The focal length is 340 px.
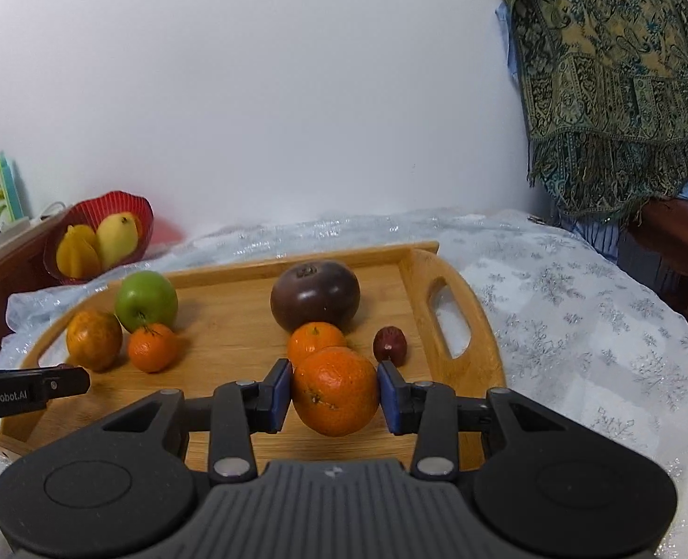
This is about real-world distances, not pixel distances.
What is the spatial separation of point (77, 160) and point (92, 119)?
0.100m

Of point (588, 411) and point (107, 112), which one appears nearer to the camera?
point (588, 411)

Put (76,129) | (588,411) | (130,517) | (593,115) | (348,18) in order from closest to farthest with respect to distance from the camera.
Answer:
(130,517) < (588,411) < (593,115) < (348,18) < (76,129)

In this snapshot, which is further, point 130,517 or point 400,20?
point 400,20

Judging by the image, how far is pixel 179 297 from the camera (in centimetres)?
33.9

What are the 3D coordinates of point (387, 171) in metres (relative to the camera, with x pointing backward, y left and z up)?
(-0.624, -0.082, 0.201)

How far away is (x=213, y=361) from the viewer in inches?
9.67

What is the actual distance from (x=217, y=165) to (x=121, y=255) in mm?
250

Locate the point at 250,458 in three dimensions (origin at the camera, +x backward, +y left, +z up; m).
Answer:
(-0.060, 0.018, -0.035)

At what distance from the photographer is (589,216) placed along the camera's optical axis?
49.7 cm

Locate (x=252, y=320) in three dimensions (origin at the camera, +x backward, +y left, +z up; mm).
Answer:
(-289, 78, -35)

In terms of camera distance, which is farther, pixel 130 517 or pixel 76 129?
pixel 76 129

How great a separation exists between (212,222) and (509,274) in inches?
21.55

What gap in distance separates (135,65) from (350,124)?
447 millimetres

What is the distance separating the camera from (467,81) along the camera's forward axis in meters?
0.546

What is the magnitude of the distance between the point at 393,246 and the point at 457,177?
36.9cm

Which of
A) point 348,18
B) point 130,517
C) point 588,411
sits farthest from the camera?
point 348,18

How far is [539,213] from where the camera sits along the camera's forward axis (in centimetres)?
66.5

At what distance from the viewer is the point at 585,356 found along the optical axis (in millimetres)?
210

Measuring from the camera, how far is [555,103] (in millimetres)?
465

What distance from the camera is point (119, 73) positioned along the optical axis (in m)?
0.493

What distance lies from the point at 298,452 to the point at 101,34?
805 millimetres

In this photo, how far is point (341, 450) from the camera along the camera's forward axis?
0.170m
